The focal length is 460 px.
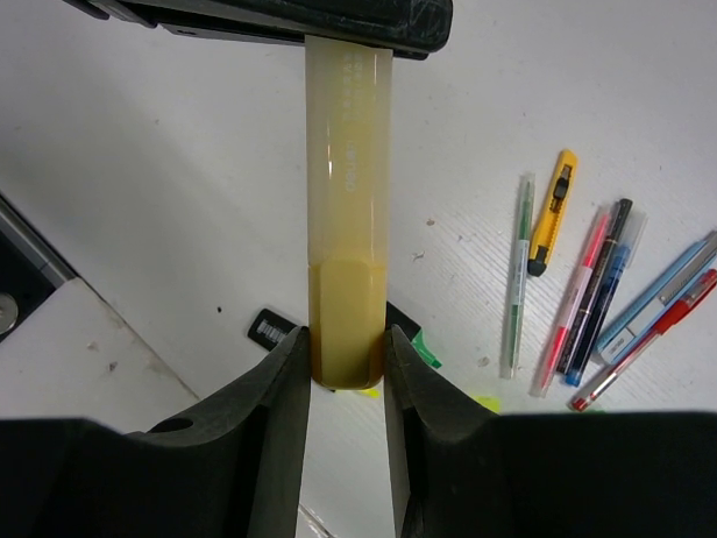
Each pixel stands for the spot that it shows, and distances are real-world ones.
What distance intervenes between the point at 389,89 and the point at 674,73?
36.2cm

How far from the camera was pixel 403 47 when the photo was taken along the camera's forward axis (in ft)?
0.380

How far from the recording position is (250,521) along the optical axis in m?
0.067

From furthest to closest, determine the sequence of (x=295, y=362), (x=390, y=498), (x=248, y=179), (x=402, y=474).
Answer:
1. (x=248, y=179)
2. (x=390, y=498)
3. (x=295, y=362)
4. (x=402, y=474)

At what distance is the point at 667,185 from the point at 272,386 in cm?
37.6

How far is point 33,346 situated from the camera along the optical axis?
0.321 metres

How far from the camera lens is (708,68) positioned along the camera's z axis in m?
0.367

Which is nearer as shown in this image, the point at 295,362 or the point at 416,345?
the point at 295,362

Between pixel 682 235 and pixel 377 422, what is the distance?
0.891 ft

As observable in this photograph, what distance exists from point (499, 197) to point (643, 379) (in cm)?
17.0

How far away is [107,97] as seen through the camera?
34.9 cm

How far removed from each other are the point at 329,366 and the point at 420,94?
0.281 meters

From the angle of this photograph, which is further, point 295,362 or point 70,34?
point 70,34

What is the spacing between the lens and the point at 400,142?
1.150 ft

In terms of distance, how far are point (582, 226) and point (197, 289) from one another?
0.290 meters

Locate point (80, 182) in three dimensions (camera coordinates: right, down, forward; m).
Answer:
(-0.205, -0.064, 0.340)

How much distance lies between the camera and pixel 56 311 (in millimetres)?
324

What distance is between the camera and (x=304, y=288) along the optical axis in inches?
13.12

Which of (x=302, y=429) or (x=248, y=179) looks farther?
(x=248, y=179)

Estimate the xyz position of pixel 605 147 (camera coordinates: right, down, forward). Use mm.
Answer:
(193, -95, 355)

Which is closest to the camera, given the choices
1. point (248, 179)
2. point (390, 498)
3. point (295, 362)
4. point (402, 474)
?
point (402, 474)

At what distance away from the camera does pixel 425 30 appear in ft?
0.370

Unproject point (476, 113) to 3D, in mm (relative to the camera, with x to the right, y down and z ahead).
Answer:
(91, -120, 355)
